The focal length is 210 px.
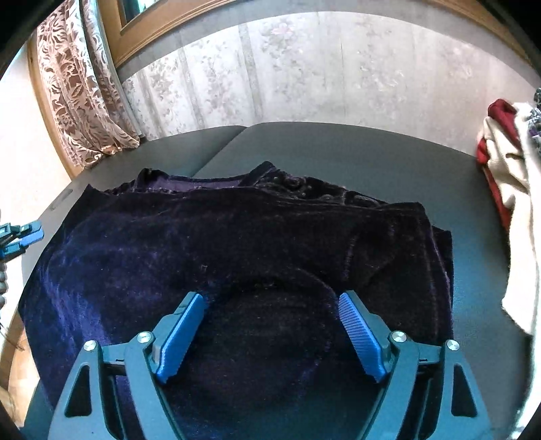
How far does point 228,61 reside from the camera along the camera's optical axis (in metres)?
0.316

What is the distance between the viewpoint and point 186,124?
18.49 inches

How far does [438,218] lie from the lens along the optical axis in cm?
15.1

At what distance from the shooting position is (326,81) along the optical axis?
0.953 ft

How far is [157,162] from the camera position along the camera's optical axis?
34.8cm

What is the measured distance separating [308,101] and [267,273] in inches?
14.31

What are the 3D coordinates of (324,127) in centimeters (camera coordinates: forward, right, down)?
(32.8, 10.0, -19.0)

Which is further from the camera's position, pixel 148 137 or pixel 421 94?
pixel 148 137

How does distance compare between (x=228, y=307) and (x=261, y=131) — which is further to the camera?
(x=261, y=131)

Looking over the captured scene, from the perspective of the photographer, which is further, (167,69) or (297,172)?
(167,69)

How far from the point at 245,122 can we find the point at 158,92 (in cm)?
28.4

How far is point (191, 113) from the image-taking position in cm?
44.1

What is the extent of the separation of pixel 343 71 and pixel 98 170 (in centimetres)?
72.4

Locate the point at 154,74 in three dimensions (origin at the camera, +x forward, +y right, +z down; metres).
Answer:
(0.367, -0.309, -0.426)

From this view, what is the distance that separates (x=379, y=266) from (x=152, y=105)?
65.4 cm

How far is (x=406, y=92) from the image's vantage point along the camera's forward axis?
0.763 feet

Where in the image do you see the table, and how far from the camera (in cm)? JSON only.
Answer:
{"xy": [338, 146], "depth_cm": 26.7}

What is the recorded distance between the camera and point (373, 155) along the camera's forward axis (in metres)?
0.241
